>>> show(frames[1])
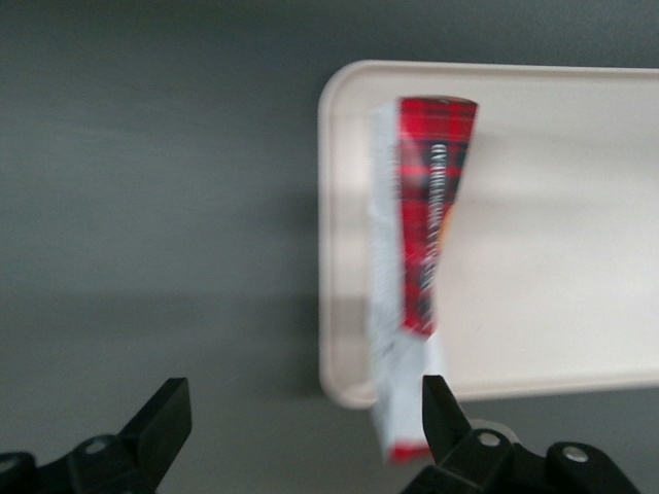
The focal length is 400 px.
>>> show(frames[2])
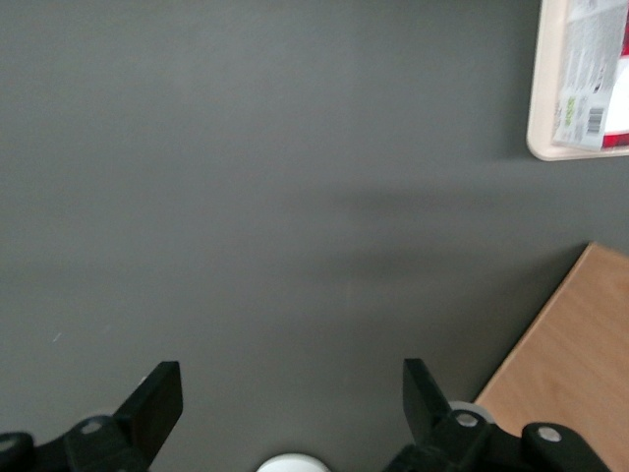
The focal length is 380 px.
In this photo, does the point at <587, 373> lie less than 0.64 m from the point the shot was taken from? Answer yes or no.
yes

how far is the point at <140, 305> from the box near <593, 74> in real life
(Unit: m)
approximately 0.67 m

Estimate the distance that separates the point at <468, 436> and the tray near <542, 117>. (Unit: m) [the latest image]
approximately 0.50 m

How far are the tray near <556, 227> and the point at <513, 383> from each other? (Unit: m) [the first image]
approximately 0.14 m

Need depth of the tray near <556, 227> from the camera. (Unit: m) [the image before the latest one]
approximately 0.32 m

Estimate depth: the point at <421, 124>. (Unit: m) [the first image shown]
approximately 0.17 m

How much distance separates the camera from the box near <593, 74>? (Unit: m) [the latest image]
approximately 0.42 m

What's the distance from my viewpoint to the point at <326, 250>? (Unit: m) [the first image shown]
approximately 0.30 m

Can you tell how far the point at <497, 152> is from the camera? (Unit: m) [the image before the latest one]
approximately 0.30 m

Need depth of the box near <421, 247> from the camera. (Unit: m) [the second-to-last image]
approximately 0.19 m

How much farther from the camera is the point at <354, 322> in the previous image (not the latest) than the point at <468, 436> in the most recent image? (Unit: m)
0.22 m

